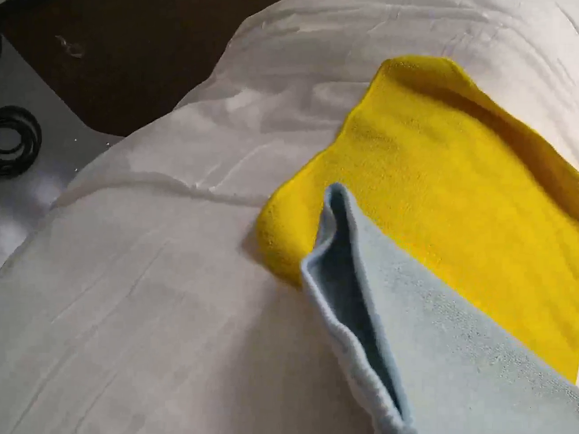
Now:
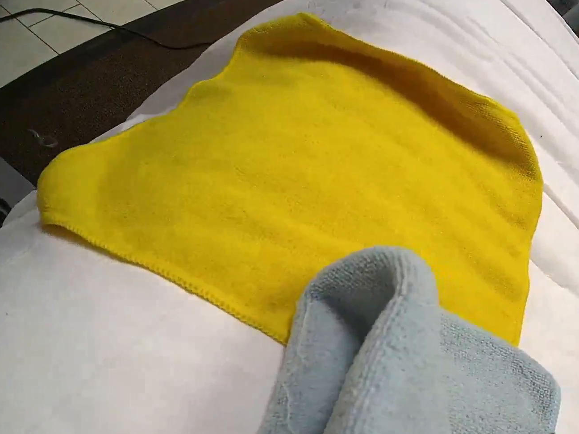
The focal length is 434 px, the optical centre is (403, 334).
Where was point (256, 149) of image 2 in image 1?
[433, 220]
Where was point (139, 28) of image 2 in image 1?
out of view
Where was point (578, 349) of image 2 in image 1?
out of view
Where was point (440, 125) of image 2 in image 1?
[541, 188]
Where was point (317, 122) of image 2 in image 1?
[468, 191]
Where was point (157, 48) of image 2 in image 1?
out of view
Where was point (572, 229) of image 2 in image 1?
out of view
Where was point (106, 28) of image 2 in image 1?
out of view
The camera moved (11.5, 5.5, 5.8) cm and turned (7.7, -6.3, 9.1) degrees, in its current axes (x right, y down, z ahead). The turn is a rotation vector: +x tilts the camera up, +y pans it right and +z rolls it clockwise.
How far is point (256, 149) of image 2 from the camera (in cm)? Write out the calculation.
In image 1: (433, 220)
Lens distortion: small
Without the rotation = (433, 220) rotated by (-7.7, 6.3, -9.1) degrees = (466, 272)
Parallax in x = 466 - 256 = 210 px
Pixels from centre = 466 - 403 = 63 px
Depth = (focal length * move right - pixels from centre * move ahead) / parallax = (434 * 11.5 - 63 * 5.8) / 210 = (4991 - 365.4) / 210 = 4625.6 / 210 = 22.0 cm
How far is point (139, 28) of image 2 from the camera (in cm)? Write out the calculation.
In image 1: out of view, so can't triangulate
Estimated depth ~ 105.7 cm
